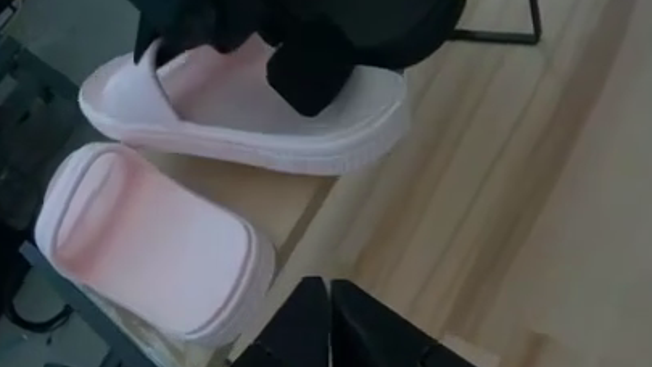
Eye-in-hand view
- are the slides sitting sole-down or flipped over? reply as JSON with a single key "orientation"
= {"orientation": "sole-down"}
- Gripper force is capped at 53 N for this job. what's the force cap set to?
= 53 N
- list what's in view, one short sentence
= Two pale pink slides, a wooden tabletop, black gripper jaws, another black device and a thin black metal frame.
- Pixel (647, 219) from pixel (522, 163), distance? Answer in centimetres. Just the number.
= 9.7
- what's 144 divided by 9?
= 16
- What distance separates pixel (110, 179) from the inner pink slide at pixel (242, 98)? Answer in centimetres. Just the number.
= 11.4
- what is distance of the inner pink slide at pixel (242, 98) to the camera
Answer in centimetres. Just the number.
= 33.5
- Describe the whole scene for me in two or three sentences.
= A pair of pale pink slides sits near the edge of a light wooden table, seen at a tilt from above. A black device partly covers one slide, and black gripper jaws poke in from the bottom of the frame. The area past the table edge on the left is dark and cluttered.
